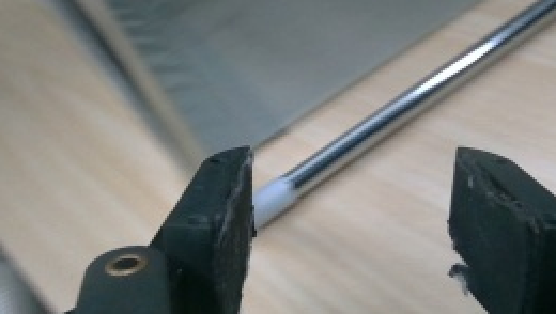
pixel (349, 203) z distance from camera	17 cm
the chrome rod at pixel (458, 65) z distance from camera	19 cm
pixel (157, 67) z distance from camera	25 cm
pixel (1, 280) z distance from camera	24 cm
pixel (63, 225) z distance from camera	20 cm
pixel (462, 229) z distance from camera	9 cm
